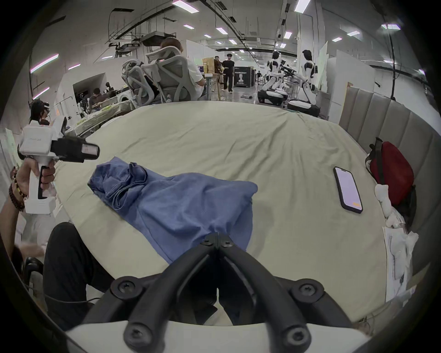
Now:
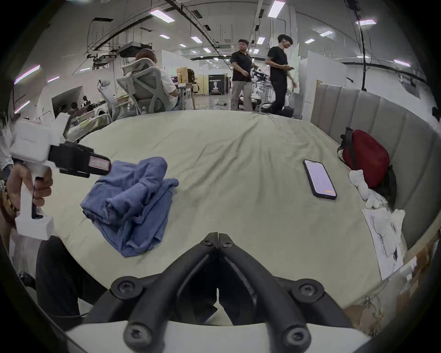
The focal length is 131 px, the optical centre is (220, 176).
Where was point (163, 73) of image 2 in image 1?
[189, 62]
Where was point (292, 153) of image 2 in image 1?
[323, 158]
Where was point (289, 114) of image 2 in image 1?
[315, 113]
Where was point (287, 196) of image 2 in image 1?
[317, 205]
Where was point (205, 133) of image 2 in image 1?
[234, 127]
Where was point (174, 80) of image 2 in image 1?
[200, 69]
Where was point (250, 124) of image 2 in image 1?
[280, 121]
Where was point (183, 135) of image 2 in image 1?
[211, 127]
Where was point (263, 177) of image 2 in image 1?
[295, 181]
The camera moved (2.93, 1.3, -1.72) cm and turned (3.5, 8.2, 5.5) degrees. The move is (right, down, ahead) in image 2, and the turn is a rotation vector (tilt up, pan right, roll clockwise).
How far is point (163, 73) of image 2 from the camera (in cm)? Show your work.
Match in image 1: (189, 62)
Lens distortion: too large to triangulate
Depth: about 80.2 cm
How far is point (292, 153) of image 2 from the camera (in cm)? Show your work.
Match in image 1: (323, 158)
Lens distortion: too large to triangulate
Depth: about 42.2 cm
